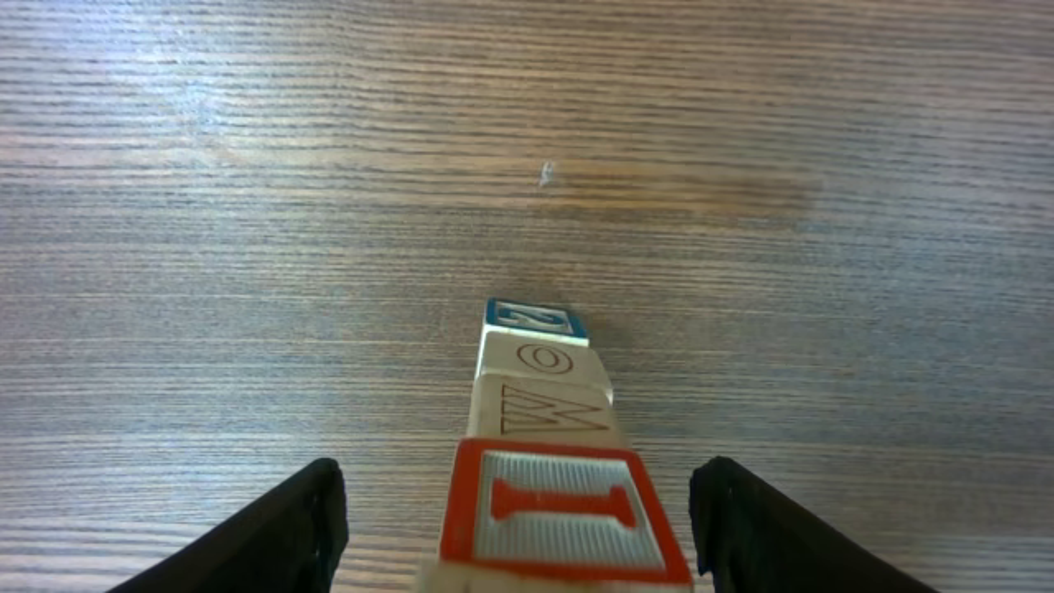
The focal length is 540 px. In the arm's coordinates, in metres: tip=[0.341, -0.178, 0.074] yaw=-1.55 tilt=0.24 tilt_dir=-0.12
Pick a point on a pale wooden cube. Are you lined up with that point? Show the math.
Pale wooden cube: at (524, 356)
Going straight down, the gripper lands at: (516, 343)
Gap right in the image ≈ 0.001 m
Gap up in the image ≈ 0.011 m, after correcting for the viewing angle (in raw pixels, the point is below the landing spot)
Image right, in the arm's axes = (cos(yaw), sin(yaw)) = (cos(-1.55), sin(-1.55)) = (0.021, -1.000)
Image up, in the arm's axes = (-sin(yaw), cos(yaw)) = (1.000, 0.021)
Move = gap right × image right + gap up × image up = 0.001 × (0.021, -1.000) + 0.011 × (1.000, 0.021) = (0.011, -0.001) m
Goal = tip + move = (0.341, -0.178) + (0.011, -0.001) = (0.352, -0.179) m
Length of the move = √(0.011² + (-0.001)²) = 0.011 m
Lined up (within 0.02 m)? 0.011 < 0.02, so yes
